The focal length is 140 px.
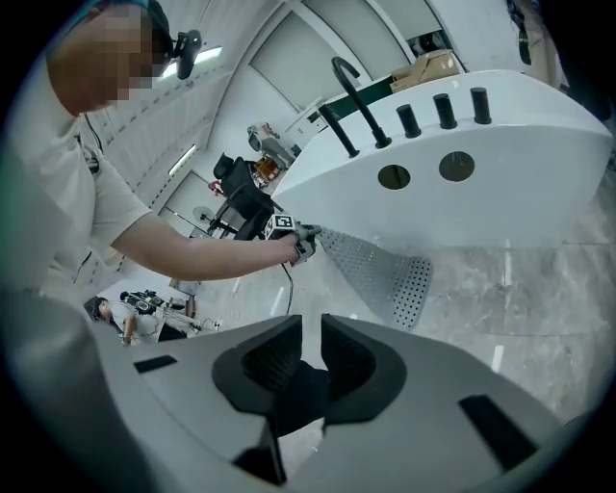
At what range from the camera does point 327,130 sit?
2.994 feet

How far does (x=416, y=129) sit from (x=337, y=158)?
0.306 m

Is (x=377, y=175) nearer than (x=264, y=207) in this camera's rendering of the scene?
Yes

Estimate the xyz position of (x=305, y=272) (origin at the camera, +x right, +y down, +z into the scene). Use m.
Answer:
(-0.048, 0.209, 1.170)

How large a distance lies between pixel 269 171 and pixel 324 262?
3659 millimetres

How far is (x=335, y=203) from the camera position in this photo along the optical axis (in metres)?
0.675

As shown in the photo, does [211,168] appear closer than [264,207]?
No

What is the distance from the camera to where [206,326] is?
2.025 m

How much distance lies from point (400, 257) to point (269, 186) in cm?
362.1

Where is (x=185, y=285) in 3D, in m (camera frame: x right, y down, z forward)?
(-4.125, 1.280, 3.802)

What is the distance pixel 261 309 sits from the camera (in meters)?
1.302

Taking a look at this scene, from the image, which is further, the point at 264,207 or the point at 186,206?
the point at 186,206

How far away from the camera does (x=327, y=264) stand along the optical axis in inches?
41.37

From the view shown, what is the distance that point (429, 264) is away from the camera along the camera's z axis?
0.598 m

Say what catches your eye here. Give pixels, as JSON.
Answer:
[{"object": "black faucet", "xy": [346, 92]}, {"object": "mat", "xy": [379, 269]}]

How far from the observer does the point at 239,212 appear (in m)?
1.548

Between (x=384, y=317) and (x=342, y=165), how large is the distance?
27.55 inches

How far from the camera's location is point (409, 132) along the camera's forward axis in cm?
28.7
